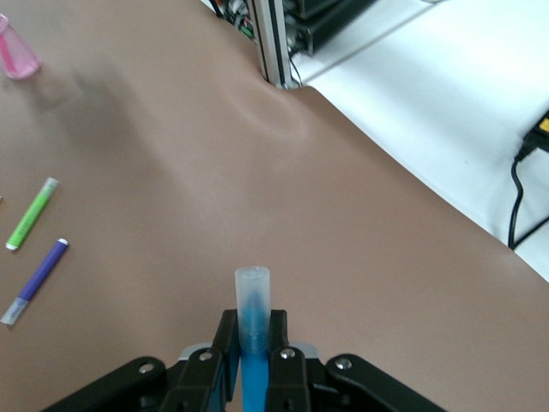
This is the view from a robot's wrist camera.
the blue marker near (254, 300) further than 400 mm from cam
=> no
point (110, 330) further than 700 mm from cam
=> no
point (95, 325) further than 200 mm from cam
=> yes
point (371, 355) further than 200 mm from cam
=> yes
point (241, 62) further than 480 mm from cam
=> yes
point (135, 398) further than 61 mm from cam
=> yes
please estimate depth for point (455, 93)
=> About 567 mm from the camera.
